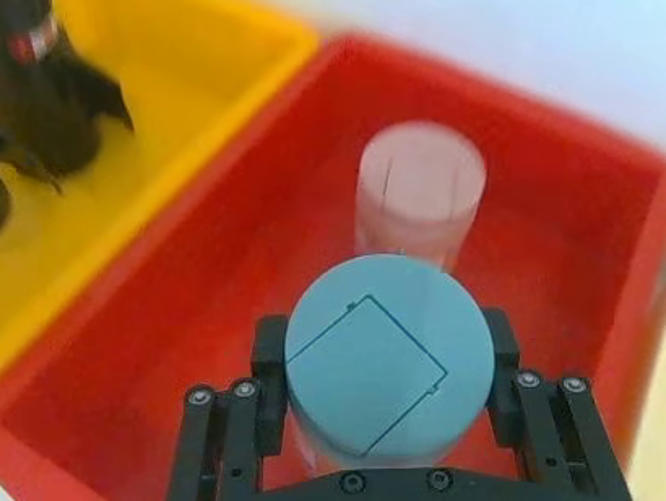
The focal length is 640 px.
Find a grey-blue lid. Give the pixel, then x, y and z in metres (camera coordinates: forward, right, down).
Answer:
(387, 358), at (0.143, 0.012, 0.024)

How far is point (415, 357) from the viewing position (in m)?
0.142

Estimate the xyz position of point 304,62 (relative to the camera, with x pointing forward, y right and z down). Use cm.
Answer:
(30.7, -1.4, -9.2)

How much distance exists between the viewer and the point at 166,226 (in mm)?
248

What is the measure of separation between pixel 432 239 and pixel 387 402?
0.119 meters

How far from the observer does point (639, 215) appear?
275 millimetres

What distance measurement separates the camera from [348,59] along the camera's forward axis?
0.320 metres

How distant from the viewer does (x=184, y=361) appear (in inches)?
11.47

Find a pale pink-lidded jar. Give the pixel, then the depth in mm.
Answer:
(421, 187), 247 mm

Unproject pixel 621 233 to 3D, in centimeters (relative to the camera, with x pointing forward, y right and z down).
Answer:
(29.8, 13.7, -0.8)

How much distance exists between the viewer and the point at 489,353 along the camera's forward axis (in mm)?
143

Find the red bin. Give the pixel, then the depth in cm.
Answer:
[580, 243], 32.7 cm

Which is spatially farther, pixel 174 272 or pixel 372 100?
pixel 372 100

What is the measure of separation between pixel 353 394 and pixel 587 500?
5.4 cm

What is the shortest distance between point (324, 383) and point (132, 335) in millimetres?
139

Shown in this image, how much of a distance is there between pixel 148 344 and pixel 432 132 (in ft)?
0.485

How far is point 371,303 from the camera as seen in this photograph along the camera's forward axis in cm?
14.8

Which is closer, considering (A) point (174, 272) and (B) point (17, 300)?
(A) point (174, 272)

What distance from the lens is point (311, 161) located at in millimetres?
340

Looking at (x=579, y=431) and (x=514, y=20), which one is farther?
(x=514, y=20)
